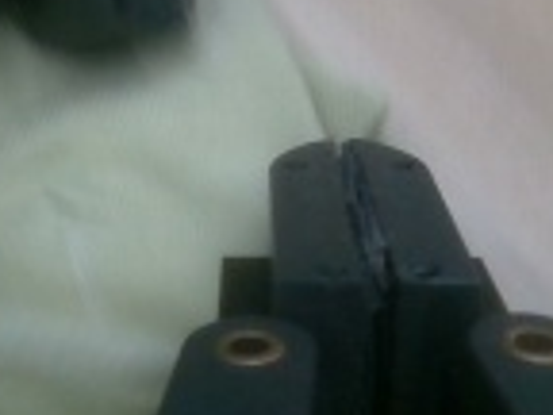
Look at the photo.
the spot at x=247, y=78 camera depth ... 5.5 inches
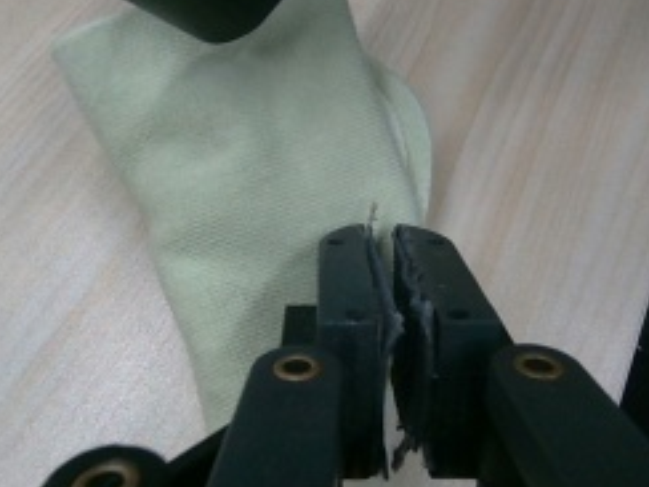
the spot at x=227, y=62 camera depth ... 4.6 inches
